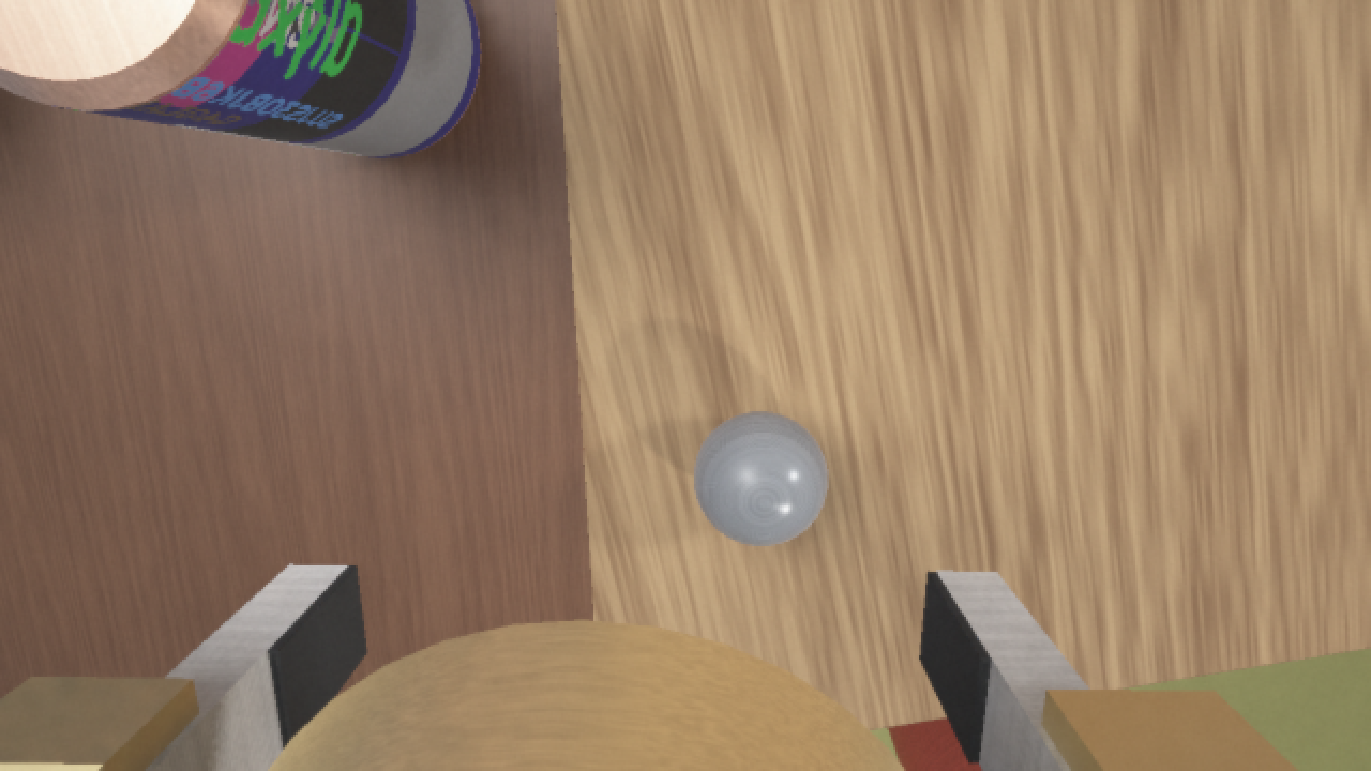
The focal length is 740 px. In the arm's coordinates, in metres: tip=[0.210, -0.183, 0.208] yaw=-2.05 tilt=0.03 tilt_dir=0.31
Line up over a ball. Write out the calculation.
Ball: pixel (761, 478)
Spot straight below the gripper: (676, 419)
Gap right in the picture ≈ 0.027 m
Gap up in the picture ≈ -0.006 m
Picture right, in the arm's axes = (cos(yaw), sin(yaw)) = (cos(-2.05), sin(-2.05)) = (-0.461, -0.887)
Picture up, in the arm's axes = (-sin(yaw), cos(yaw)) = (0.887, -0.461)
Move = gap right × picture right + gap up × picture up = 0.027 × (-0.461, -0.887) + (-0.006) × (0.887, -0.461) = (-0.018, -0.021) m
New position = tip + move = (0.210, -0.183) + (-0.018, -0.021) = (0.192, -0.204) m
Length of the move = √((-0.018)² + (-0.021)²) = 0.028 m
Already lined up (within 0.02 m)? 0.028 ≥ 0.02, so no
